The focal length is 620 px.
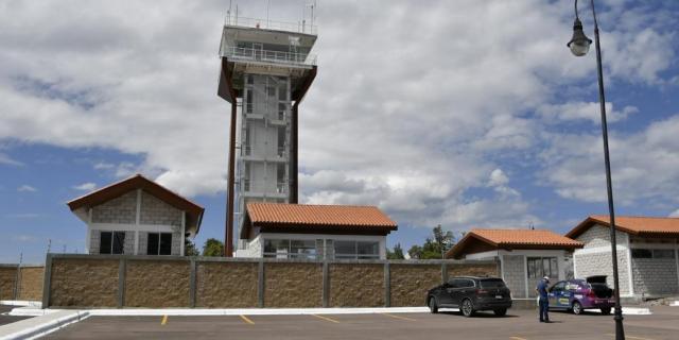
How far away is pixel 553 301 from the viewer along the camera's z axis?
29.4 metres

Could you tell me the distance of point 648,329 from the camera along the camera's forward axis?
19.7 meters

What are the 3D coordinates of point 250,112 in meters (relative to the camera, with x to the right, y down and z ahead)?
(-7.84, -5.12, 54.44)

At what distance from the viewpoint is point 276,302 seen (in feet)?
93.4

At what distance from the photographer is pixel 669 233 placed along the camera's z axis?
3844 centimetres

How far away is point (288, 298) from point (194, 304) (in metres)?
4.24

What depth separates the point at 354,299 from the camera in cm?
2956

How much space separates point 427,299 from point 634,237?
1781 cm

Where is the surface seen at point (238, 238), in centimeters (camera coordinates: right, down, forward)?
(-857, 579, 5203)

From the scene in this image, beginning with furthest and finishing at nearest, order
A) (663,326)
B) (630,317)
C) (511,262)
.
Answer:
1. (511,262)
2. (630,317)
3. (663,326)

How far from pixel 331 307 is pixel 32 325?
14510 mm

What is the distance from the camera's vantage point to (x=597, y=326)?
20609mm

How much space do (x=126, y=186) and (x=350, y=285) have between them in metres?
11.6

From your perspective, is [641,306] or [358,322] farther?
[641,306]

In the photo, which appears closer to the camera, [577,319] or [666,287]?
[577,319]

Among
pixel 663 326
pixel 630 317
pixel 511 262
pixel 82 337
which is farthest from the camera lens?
pixel 511 262

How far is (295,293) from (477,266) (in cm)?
949

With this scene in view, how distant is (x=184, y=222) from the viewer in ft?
100

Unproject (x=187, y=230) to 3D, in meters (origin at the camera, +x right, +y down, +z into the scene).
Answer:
(-8.61, 3.39, 34.78)

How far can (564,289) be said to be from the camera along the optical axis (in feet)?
94.4

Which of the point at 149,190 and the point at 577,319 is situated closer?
the point at 577,319

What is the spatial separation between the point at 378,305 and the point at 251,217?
25.8 feet

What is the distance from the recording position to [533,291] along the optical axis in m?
34.3
